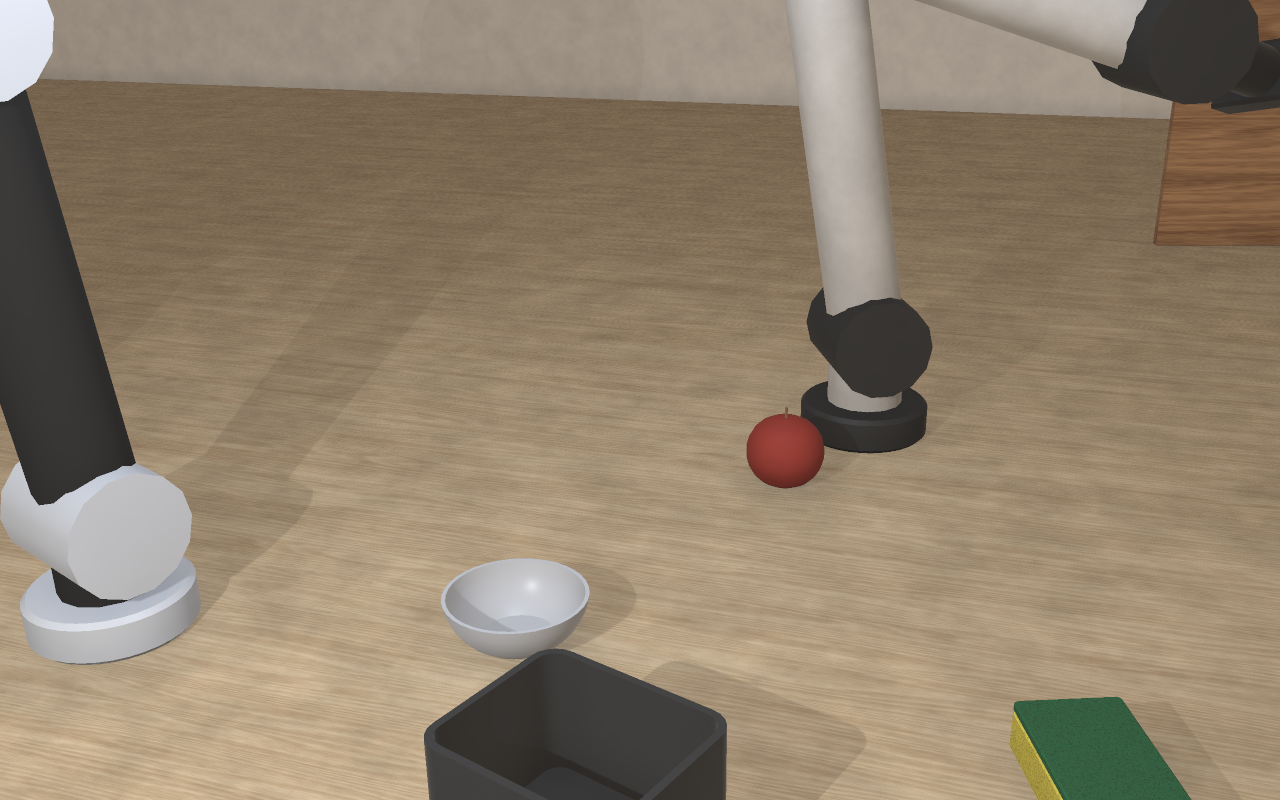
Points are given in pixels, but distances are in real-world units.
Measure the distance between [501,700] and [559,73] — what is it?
2961 millimetres

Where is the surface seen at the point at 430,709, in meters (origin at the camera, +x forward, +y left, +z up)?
(0.880, 0.144, -0.213)

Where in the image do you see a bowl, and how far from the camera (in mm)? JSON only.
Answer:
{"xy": [515, 606], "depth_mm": 989}

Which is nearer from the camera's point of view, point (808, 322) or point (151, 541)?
point (151, 541)

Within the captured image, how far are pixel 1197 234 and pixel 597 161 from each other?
47.64 inches

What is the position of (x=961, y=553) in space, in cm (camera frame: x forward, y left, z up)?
(107.6, -27.1, -12.9)

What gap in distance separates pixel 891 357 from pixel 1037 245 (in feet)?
2.855

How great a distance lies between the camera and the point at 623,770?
0.782 metres

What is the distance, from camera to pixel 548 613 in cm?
98.1

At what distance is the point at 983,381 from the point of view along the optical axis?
1451 millimetres

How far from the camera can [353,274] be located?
1.900m

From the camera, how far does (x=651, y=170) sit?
258.5 cm

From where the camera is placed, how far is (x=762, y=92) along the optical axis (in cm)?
335.4

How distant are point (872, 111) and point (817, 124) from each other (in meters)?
0.051

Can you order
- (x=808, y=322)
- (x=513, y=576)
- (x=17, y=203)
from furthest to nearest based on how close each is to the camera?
1. (x=808, y=322)
2. (x=513, y=576)
3. (x=17, y=203)

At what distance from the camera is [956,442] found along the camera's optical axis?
1292 millimetres

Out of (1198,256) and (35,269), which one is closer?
(35,269)

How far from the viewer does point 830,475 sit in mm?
1223
